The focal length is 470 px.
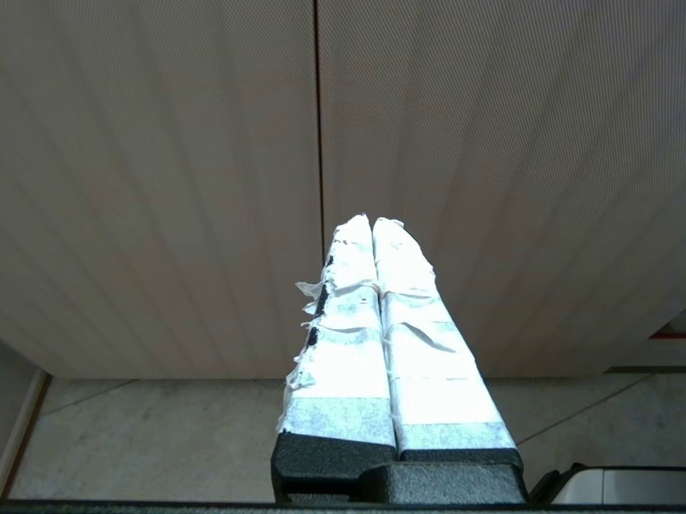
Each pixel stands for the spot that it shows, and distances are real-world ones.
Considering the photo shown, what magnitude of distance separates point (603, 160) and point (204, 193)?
0.30 m

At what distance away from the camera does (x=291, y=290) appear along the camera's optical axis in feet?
1.62

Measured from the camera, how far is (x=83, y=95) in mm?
291

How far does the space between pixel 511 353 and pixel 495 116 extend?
0.44 meters

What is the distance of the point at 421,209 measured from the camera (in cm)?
38.7

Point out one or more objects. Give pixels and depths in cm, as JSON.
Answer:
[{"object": "ribbed cabinet doors", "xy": [160, 179], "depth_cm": 35.3}]

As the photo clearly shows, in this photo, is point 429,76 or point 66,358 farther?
point 66,358

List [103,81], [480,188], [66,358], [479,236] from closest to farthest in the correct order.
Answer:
[103,81], [480,188], [479,236], [66,358]

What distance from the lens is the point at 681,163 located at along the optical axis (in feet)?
1.16

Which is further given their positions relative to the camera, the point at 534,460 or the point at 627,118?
the point at 534,460

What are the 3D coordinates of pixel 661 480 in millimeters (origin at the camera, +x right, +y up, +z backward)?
(309, -217, -450)

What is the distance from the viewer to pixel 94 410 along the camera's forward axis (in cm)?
74.1

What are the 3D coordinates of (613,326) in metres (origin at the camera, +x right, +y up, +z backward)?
(0.340, -0.088, -0.587)

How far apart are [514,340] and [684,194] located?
0.29 meters

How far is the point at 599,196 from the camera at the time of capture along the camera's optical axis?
14.97 inches

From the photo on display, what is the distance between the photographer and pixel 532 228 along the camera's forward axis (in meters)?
0.41

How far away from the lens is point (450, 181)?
0.36m

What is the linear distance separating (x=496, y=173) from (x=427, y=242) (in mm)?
96
